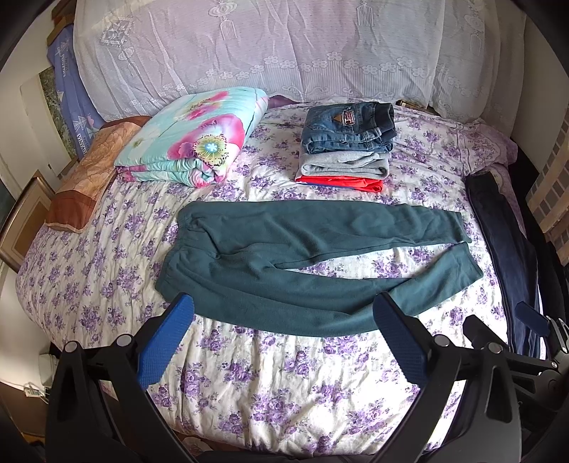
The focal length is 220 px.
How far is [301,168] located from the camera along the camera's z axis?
0.519 meters

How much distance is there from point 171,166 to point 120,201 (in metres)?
0.225

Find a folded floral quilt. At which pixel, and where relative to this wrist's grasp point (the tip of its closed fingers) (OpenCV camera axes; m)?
(192, 139), offset (-0.244, -0.289, 0.381)

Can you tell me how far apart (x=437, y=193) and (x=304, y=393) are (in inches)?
24.13

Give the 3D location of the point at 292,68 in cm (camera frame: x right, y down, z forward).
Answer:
(3.5, -59.0, 61.4)

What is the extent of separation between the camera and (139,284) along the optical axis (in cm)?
40.6

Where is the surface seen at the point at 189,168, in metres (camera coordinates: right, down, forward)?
(-0.251, -0.175, 0.530)

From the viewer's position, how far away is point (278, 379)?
303 mm

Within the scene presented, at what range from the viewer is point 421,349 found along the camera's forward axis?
0.060m

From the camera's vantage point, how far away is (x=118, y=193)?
1.873 feet

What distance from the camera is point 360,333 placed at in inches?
13.24

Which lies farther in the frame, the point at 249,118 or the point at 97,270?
the point at 249,118

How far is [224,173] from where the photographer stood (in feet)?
1.788

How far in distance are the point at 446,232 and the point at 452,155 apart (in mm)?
333

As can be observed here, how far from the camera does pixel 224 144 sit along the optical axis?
530 mm

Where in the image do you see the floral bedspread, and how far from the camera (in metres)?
(284, 384), 0.297 metres

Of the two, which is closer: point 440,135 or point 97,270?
point 97,270

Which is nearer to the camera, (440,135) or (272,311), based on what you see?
(272,311)

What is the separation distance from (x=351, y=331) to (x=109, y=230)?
0.672 m
